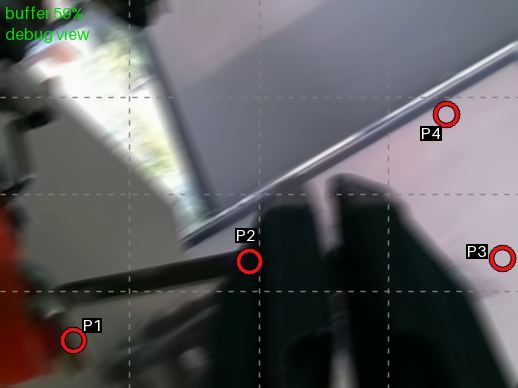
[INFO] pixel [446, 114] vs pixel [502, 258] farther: pixel [446, 114]
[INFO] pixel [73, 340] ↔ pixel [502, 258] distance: 66.6 cm
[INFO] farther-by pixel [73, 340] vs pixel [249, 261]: 3.5 cm
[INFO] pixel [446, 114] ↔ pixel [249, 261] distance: 76.7 cm
